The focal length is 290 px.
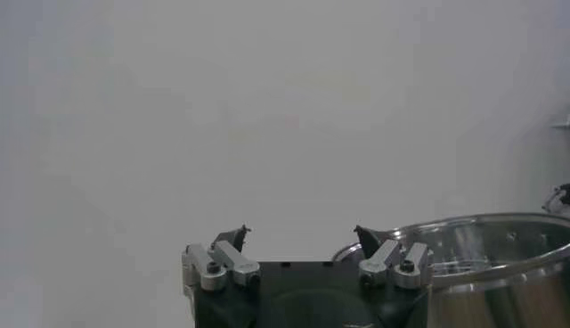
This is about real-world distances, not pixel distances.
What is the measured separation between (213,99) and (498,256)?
2.069 feet

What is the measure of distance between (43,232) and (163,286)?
28.3cm

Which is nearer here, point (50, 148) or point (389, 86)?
point (50, 148)

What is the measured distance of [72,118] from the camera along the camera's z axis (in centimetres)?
63.2

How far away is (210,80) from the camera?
2.238 feet

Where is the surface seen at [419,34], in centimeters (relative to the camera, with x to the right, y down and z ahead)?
(35.7, -35.0, 77.9)

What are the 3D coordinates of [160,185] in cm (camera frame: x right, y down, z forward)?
(-28.9, 4.7, 67.2)

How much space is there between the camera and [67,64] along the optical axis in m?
0.623

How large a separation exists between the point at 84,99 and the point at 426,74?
844mm

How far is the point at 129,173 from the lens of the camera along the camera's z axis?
2.163ft

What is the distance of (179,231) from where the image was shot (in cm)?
67.9

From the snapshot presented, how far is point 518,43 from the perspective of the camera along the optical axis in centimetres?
85.6

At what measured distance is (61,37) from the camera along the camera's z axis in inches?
24.36

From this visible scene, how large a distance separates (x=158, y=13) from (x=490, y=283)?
753 millimetres

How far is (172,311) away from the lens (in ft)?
2.188

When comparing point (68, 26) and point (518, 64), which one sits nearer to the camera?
point (68, 26)

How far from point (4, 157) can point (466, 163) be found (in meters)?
1.109

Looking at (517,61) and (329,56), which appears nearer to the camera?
(329,56)

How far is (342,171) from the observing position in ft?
2.462

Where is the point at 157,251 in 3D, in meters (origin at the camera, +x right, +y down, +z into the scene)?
(-0.297, 0.198, 0.670)

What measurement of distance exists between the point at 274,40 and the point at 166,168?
0.396 metres
